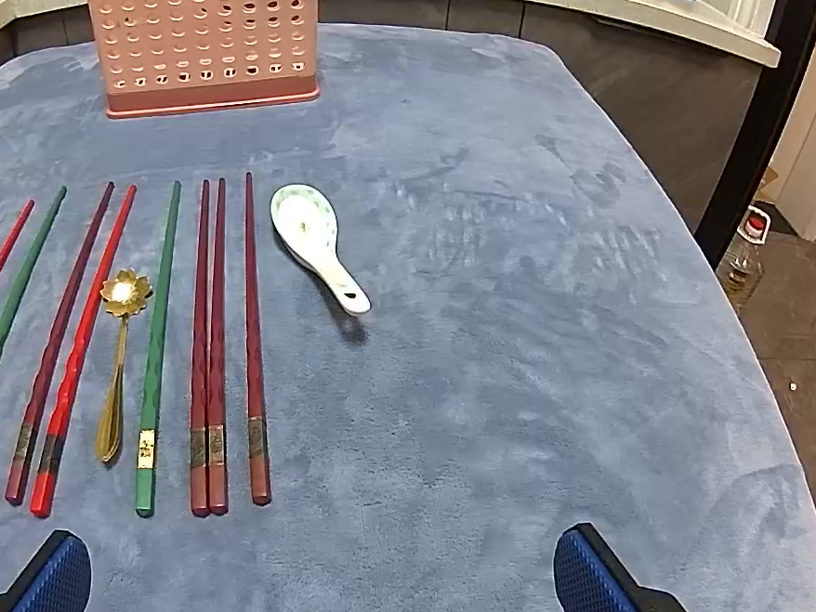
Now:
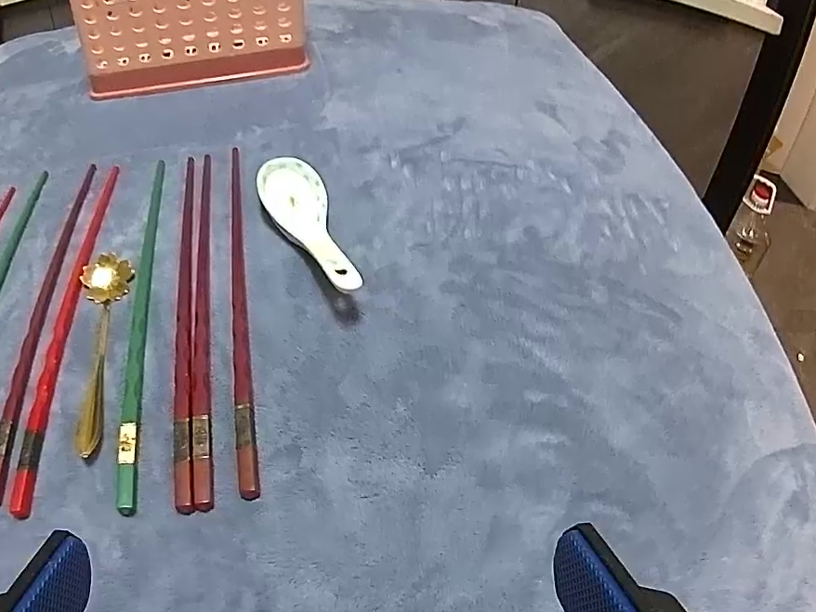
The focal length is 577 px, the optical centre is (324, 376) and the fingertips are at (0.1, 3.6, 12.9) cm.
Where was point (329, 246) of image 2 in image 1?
[338, 270]
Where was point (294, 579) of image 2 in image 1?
[301, 579]
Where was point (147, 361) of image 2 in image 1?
[164, 373]
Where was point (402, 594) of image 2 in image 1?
[401, 595]
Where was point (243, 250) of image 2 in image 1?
[256, 271]
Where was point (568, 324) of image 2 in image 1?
[559, 349]
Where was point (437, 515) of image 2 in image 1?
[434, 523]
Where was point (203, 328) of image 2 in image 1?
[218, 344]
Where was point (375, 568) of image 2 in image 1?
[376, 570]
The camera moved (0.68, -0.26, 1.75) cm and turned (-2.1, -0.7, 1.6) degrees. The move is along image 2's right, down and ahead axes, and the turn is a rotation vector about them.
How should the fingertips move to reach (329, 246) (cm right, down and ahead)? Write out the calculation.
In image 1: (338, 270)
Lens distortion: small
Without the rotation = (338, 270) rotated by (2.1, 0.7, -1.6) degrees = (342, 247)
Parallax in x = 342 - 329 = 13 px
Pixels from centre = 342 - 324 = 18 px
Depth = (focal length * move right - pixels from centre * move ahead) / parallax = (577 * 0.68 - 18 * 1.75) / 13 = (392.36 - 31.5) / 13 = 360.86 / 13 = 27.8 cm
Right of the camera ≈ 0.2 cm
Down from the camera ≈ -6.4 cm
Offset = (right, down, depth) - fingertips = (0.2, -6.4, 27.8) - (0.1, 3.6, 12.9) = (0.1, -10.0, 14.9) cm
Between the fingers? no
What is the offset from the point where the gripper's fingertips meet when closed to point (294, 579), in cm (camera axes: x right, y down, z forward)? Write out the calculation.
In image 1: (301, 579)
Lens distortion: small
Without the rotation = (301, 579) rotated by (2.1, 0.7, -1.6) degrees = (314, 556)
Parallax in y = 556 - 579 = -23 px
Pixels from centre = 556 - 376 = 180 px
Depth = (focal length * move down - pixels from centre * move ahead) / parallax = (577 * (-0.26) - 180 * 1.75) / (-23) = (-150.02 - 315) / (-23) = -465.02 / (-23) = 20.2 cm
Right of the camera ≈ -1.1 cm
Down from the camera ≈ 7.4 cm
Offset = (right, down, depth) - fingertips = (-1.1, 7.4, 20.2) - (0.1, 3.6, 12.9) = (-1.2, 3.8, 7.3) cm
Between the fingers? no
